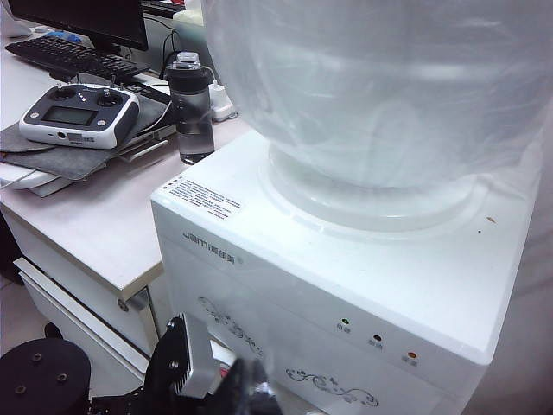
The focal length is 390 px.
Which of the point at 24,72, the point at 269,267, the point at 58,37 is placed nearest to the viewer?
the point at 269,267

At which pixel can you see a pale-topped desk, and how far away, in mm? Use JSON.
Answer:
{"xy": [104, 225], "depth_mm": 635}

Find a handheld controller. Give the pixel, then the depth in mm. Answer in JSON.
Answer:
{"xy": [79, 115], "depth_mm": 693}

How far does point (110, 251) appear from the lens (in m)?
0.59

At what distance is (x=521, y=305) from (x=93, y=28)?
104.3 cm

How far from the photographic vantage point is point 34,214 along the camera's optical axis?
65.0 centimetres

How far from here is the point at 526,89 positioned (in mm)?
230

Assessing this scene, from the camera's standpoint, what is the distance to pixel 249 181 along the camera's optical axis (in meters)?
0.37

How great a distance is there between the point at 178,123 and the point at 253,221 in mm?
489

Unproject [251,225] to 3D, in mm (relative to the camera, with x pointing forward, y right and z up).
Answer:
(323, -25, -16)

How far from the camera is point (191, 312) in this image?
41.8 cm

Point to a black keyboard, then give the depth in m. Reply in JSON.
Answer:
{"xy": [65, 56], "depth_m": 1.023}

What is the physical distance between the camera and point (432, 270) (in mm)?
289

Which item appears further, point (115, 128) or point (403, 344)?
point (115, 128)

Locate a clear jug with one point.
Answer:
(380, 86)

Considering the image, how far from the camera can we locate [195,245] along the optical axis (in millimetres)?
347

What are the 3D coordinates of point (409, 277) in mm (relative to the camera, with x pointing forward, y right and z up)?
(283, 92, -51)

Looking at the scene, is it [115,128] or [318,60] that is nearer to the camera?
[318,60]

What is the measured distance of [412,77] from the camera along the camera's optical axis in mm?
214

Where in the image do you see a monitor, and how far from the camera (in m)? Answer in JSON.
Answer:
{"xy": [78, 19], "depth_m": 0.968}

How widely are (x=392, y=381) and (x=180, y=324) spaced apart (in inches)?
6.63

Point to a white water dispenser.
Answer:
[346,286]

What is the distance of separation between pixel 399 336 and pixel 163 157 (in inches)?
26.22
